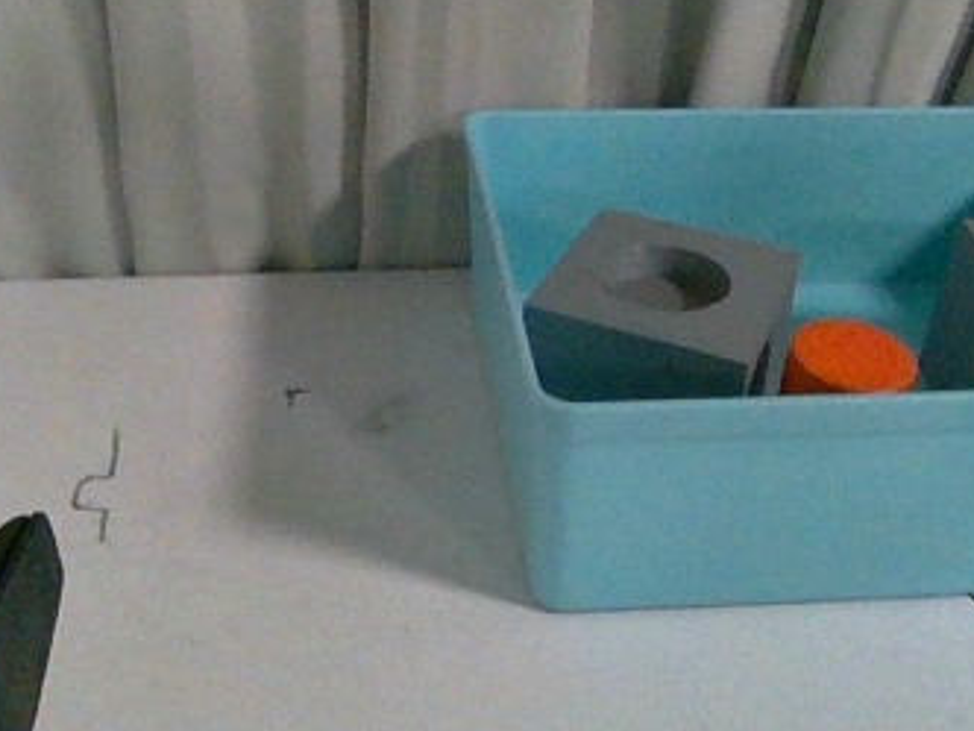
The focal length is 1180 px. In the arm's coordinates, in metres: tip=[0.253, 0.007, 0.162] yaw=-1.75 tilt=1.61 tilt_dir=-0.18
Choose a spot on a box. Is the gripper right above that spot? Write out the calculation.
Box: pixel (846, 500)
Spot straight below the gripper: below the image
Error right in the image ≈ 0.150 m
Error up in the image ≈ 0.242 m
Image right, in the arm's axes = (cos(yaw), sin(yaw)) = (cos(-1.75), sin(-1.75)) = (-0.178, -0.984)
Image up, in the arm's axes = (-sin(yaw), cos(yaw)) = (0.984, -0.178)
Move = error right * image right + error up * image up = 0.150 * (-0.178, -0.984) + 0.242 * (0.984, -0.178) = (0.211, -0.191) m
Target = tip + move = (0.253, 0.007) + (0.211, -0.191) = (0.464, -0.184) m
Distance to move = sqrt(0.211^2 + (-0.191)^2) = 0.285 m
Lined up (within 0.02 m)? 0.285 >= 0.02, so no
